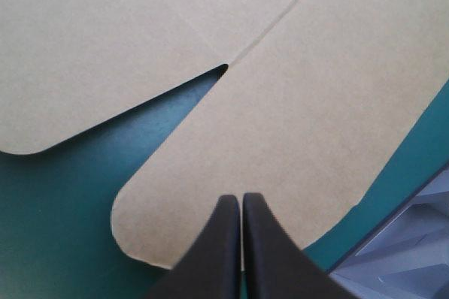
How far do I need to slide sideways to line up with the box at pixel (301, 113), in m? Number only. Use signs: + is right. +0.035
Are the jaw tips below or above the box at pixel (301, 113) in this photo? below
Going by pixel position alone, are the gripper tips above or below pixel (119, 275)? above
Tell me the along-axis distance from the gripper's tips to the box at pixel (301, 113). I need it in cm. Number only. 9.4
